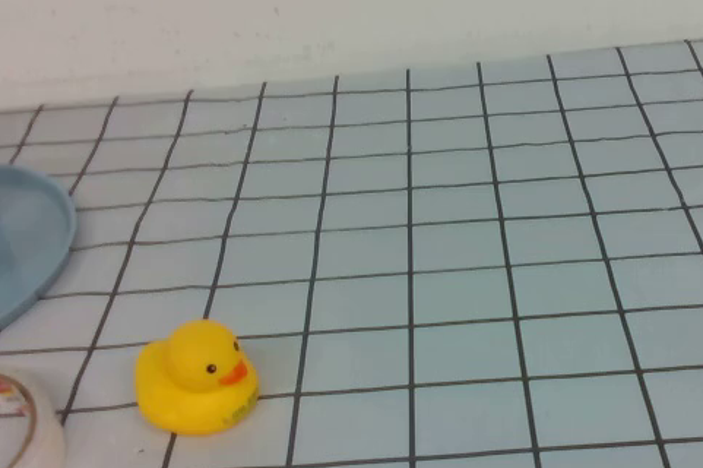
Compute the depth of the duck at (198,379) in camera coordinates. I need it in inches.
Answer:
It's 12.5 in away.
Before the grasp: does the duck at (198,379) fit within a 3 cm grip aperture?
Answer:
no
